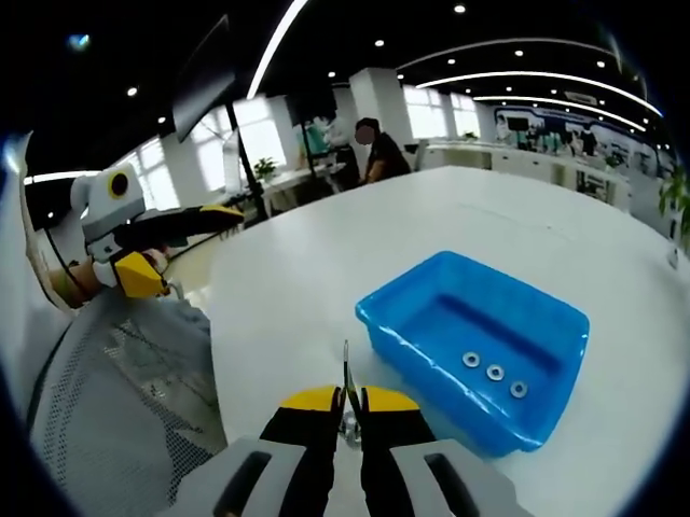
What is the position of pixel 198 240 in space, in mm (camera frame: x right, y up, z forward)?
(-2866, 668, 3669)

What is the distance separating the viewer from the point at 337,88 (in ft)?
11.546

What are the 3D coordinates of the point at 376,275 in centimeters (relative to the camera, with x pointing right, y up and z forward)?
(3.9, 0.0, 30.9)

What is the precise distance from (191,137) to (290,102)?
8.955 ft

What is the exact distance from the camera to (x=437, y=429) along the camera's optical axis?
12.7 cm

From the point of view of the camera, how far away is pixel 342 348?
0.213 metres

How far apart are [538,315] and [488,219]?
0.324m

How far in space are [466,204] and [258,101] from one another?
14.618 feet

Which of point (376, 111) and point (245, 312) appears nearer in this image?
point (245, 312)

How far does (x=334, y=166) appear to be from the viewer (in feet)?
6.928

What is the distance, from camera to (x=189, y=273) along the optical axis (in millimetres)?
2614

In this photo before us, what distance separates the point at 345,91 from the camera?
358.4 cm

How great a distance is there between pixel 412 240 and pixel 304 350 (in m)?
0.257

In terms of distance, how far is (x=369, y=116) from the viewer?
3.303 m

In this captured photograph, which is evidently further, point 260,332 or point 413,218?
point 413,218

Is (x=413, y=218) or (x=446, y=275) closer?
(x=446, y=275)

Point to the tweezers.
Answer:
[345,366]

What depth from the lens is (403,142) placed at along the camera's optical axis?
3560mm
